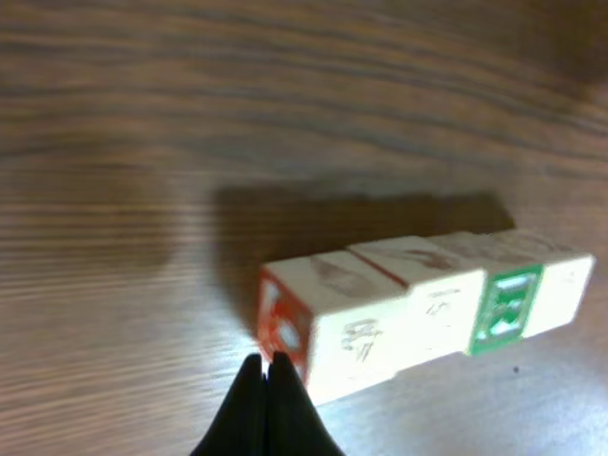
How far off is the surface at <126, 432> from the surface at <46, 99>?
93 mm.
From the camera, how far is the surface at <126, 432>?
115 mm.
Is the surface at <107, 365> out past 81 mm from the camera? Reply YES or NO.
YES.
